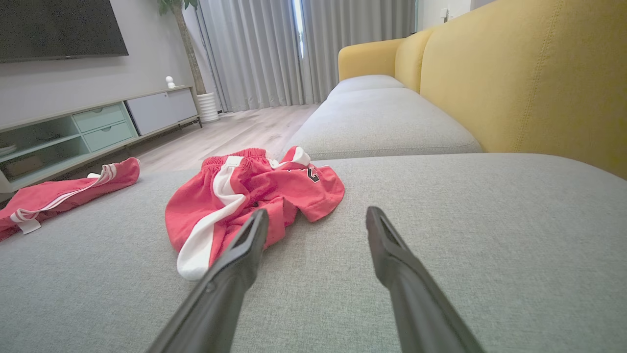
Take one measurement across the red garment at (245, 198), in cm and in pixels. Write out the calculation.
Actual span ≈ 18.7 cm
Edge pixels: (168, 234), (315, 166)
Span in the image = √((315 - 168)² + (234 - 166)²) = 162 px
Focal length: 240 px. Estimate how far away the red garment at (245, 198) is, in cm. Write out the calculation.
Distance = focal length × actual span / span in the image = 240 × 18.7 / 162 = 27.7 cm
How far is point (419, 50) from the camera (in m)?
1.469
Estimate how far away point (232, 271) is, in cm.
7.5
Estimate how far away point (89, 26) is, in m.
1.945
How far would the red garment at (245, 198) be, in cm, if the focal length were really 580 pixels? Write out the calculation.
Distance = focal length × actual span / span in the image = 580 × 18.7 / 162 = 67.0 cm
